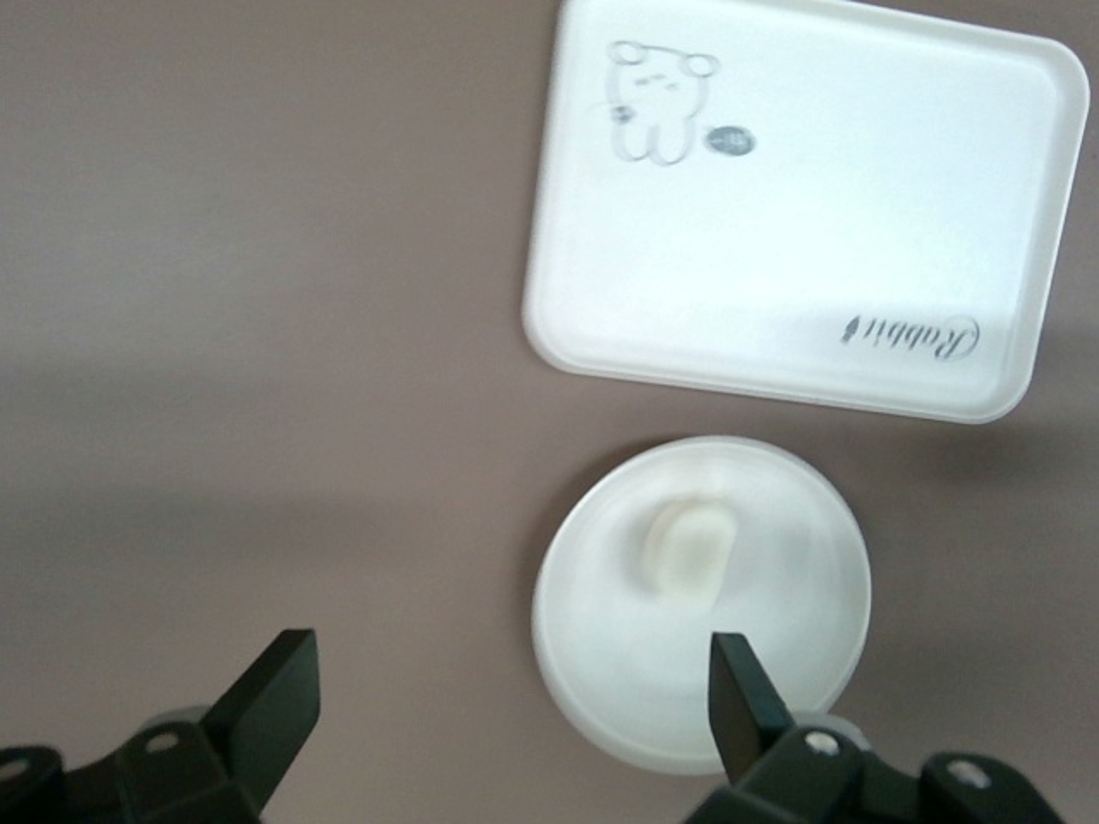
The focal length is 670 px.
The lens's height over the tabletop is 38.3 centimetres.
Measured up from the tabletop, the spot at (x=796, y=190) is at 0.0 centimetres.
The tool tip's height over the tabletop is 22.7 centimetres.
